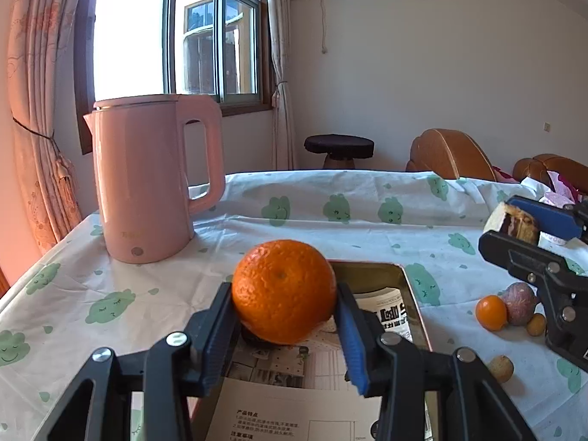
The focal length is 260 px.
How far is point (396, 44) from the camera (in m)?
1.864
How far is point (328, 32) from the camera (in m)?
2.014
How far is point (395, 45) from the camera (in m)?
1.871
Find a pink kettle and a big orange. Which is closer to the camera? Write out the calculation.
Pink kettle: pixel (138, 135), depth ≈ 26.0 cm
Big orange: pixel (283, 282), depth ≈ 9.9 cm
Compare the depths: 9.9 < 26.0
Closer: big orange
